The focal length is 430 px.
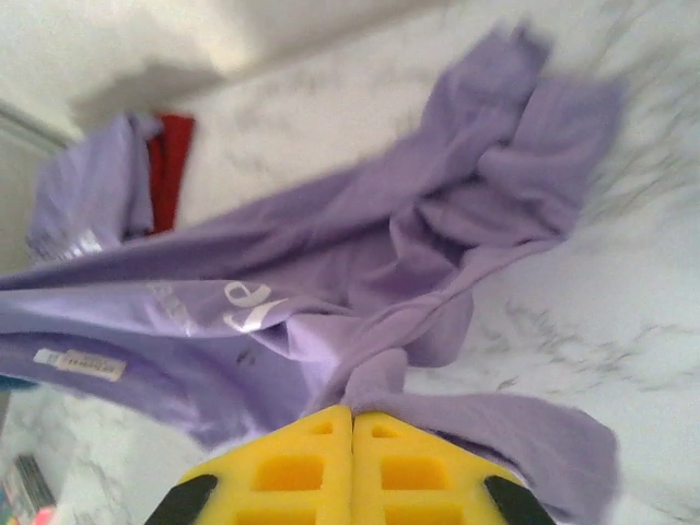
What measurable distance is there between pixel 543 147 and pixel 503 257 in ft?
0.301

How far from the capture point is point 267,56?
55.4cm

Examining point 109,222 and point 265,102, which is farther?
point 265,102

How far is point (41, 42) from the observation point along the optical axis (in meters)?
0.548

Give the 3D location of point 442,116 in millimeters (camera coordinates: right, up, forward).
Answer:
(82, 133, 382)

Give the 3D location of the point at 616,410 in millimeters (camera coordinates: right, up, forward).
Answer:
(182, -99, 291)

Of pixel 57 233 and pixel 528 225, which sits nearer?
pixel 528 225

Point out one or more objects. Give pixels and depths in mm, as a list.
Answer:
- shirt (328,273): 386 mm

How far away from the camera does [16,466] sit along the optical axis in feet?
1.772

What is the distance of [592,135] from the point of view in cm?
32.9

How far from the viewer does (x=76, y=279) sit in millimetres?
294

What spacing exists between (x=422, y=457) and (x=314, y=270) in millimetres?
326

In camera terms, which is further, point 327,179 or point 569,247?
point 327,179

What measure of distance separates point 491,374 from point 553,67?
274mm

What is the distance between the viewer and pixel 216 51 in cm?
55.0

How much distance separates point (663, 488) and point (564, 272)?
5.96 inches

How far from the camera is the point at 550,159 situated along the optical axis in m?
0.319

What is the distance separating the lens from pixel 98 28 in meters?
0.523
